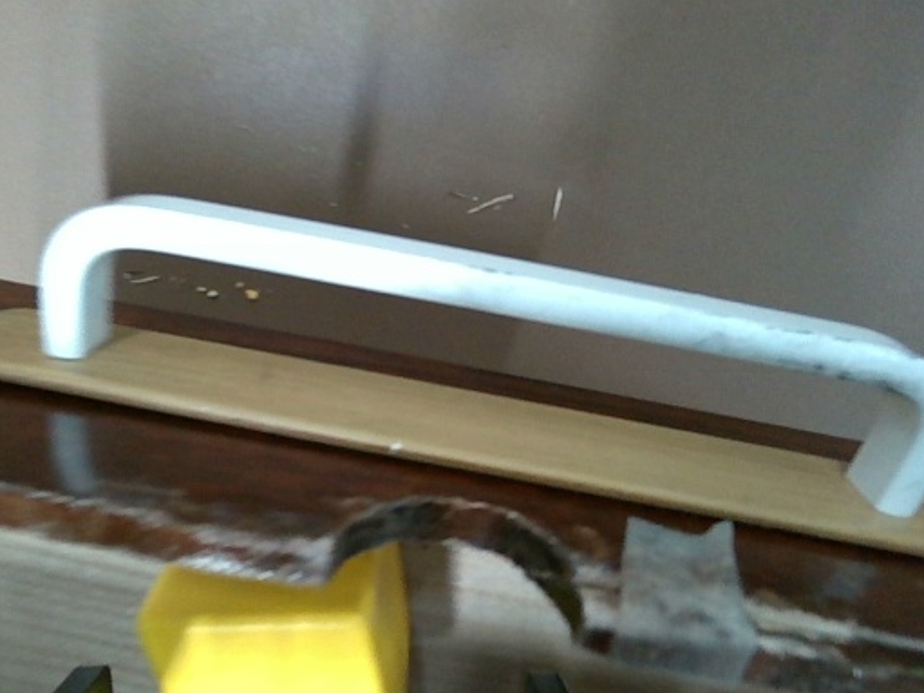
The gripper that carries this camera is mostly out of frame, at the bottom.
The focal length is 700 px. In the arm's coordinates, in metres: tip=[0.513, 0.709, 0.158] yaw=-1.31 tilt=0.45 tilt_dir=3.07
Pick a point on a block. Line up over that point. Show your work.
Block: at (281, 675)
Where the gripper would land: (325, 688)
Offset right in the picture: about -0.006 m
Offset up in the picture: about 0.017 m
Picture right, in the arm's axes = (cos(yaw), sin(yaw)) = (cos(-1.31), sin(-1.31)) = (0.258, -0.966)
Picture up, in the arm's axes = (-sin(yaw), cos(yaw)) = (0.966, 0.258)
Move = offset right * picture right + offset up * picture up = -0.006 * (0.258, -0.966) + 0.017 * (0.966, 0.258) = (0.015, 0.010) m
Goal = tip + move = (0.513, 0.709) + (0.015, 0.010) = (0.528, 0.719) m
Distance to move = sqrt(0.015^2 + 0.010^2) = 0.018 m
Lined up before moving (within 0.02 m)? 0.018 < 0.02, so yes
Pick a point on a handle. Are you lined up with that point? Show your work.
Handle: at (899, 462)
Where the gripper would land: (325, 688)
Offset right in the picture: about 0.107 m
Offset up in the picture: about 0.065 m
Picture right, in the arm's axes = (cos(yaw), sin(yaw)) = (cos(-1.31), sin(-1.31)) = (0.258, -0.966)
Picture up, in the arm's axes = (-sin(yaw), cos(yaw)) = (0.966, 0.258)
Move = offset right * picture right + offset up * picture up = 0.107 * (0.258, -0.966) + 0.065 * (0.966, 0.258) = (0.090, -0.087) m
Goal = tip + move = (0.513, 0.709) + (0.090, -0.087) = (0.603, 0.622) m
Distance to move = sqrt(0.090^2 + (-0.087)^2) = 0.125 m
Lined up (within 0.02 m)? 0.125 >= 0.02, so no
